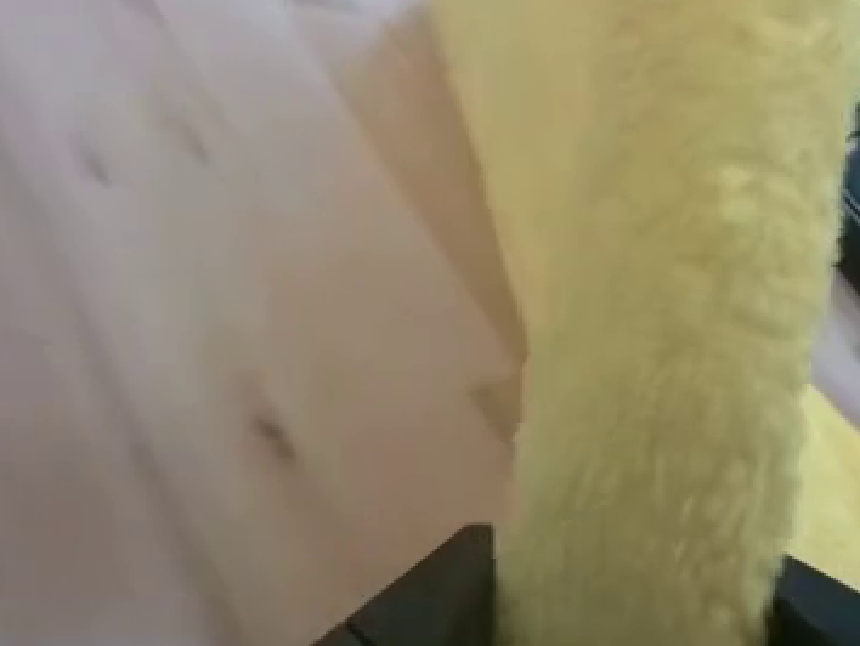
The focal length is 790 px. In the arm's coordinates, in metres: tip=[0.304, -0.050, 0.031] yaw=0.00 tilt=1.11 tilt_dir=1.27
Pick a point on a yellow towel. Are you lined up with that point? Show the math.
Yellow towel: pixel (642, 632)
Where the gripper would land if lowered straight down: (598, 552)
Error right in the image: about -0.008 m, after correcting for the viewing angle (in raw pixels, the point is right of the landing spot)
Error up in the image: about -0.020 m
Image right, in the arm's axes = (cos(yaw), sin(yaw)) = (cos(0.00), sin(0.00)) = (1.000, 0.000)
Image up, in the arm's axes = (-sin(yaw), cos(yaw)) = (0.000, 1.000)
Move = error right * image right + error up * image up = -0.008 * (1.000, 0.000) + (-0.020) * (0.000, 1.000) = (-0.008, -0.020) m
Target = tip + move = (0.304, -0.050) + (-0.008, -0.020) = (0.296, -0.070) m
Length of the move = sqrt((-0.008)^2 + (-0.020)^2) = 0.022 m
Lined up (within 0.02 m)? 0.022 >= 0.02, so no
